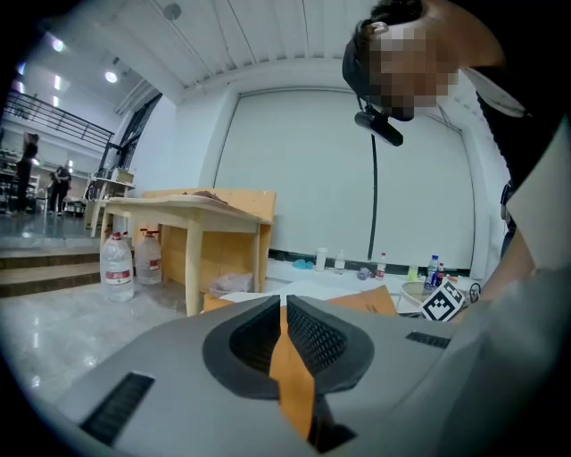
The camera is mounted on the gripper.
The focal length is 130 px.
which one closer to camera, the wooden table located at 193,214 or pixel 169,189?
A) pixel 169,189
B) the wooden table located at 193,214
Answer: B
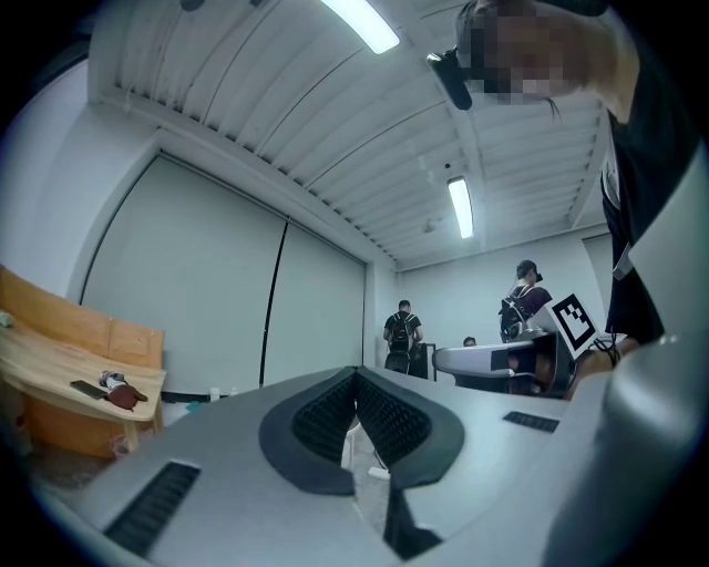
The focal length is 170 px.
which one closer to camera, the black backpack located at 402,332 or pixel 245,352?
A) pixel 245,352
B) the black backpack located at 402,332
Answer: A
